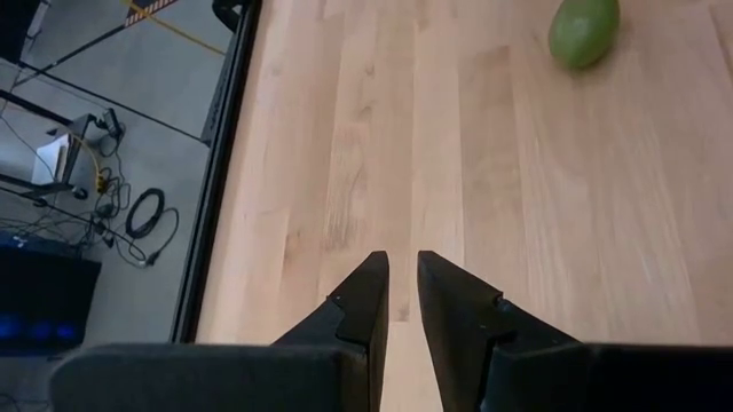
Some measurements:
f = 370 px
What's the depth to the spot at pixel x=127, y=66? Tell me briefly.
2.78 meters or so.

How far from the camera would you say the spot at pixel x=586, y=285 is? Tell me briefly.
Depth: 0.26 meters.

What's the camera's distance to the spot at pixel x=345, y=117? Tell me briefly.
That's 0.41 meters.

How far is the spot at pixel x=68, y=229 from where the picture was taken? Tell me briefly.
Somewhere near 2.29 meters.

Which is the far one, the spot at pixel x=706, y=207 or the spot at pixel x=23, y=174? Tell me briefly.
I'd go with the spot at pixel x=23, y=174.

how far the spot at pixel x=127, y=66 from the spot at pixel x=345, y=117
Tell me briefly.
Roughly 3.13 meters.

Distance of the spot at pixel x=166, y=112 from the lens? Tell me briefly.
Maybe 2.29 meters.

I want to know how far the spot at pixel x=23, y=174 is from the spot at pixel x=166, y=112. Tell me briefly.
The distance is about 1.19 meters.

